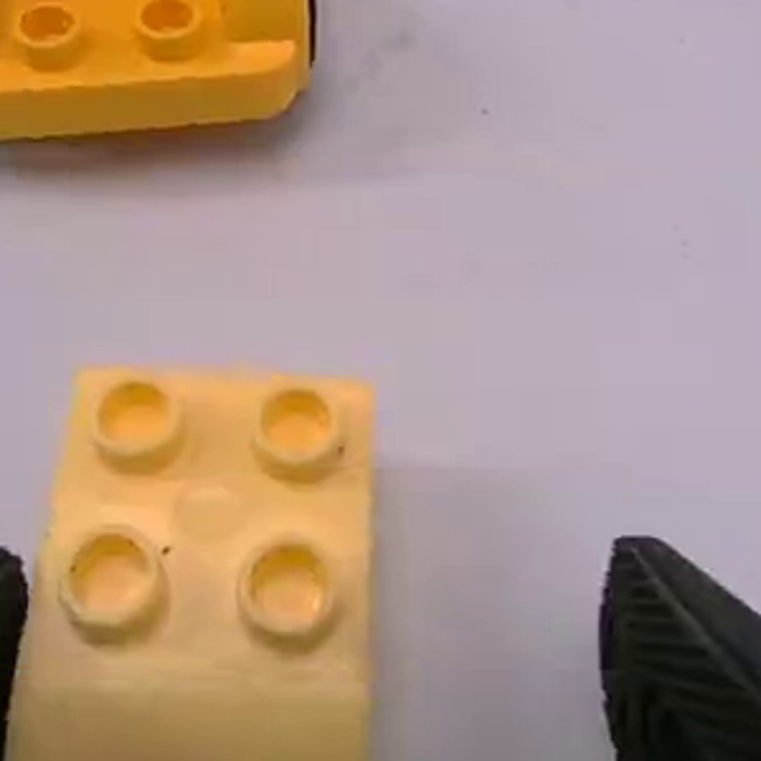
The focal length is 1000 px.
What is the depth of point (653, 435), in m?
0.13
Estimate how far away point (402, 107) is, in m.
0.16
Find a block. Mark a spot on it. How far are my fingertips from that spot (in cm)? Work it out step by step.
Where the fingertips would meet: at (322, 600), depth: about 9.5 cm
Block: at (209, 503), depth: about 9.3 cm
Ahead = object depth - fingertip depth = 9.3 - 9.5 = -0.2 cm
Right of the fingertips: about -1.1 cm
Down from the fingertips: about -1.0 cm
Straight-line distance = sqrt(ahead^2 + right^2 + down^2) = sqrt((-0.2)^2 + (-1.1)^2 + (-1.0)^2) = 1.5 cm
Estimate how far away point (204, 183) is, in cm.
14.9
